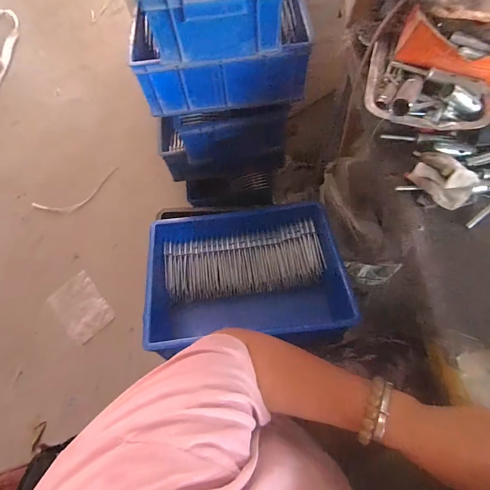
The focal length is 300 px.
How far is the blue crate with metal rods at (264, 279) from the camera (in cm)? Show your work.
Endpoints: (143, 319), (355, 299)
True size ≈ 48.2 cm
Apparent size = sqrt((355 - 143)^2 + (319 - 299)^2) = 213 px
Distance from the camera = focal length * true size / apparent size = 300 * 48.2 / 213 = 67.9 cm
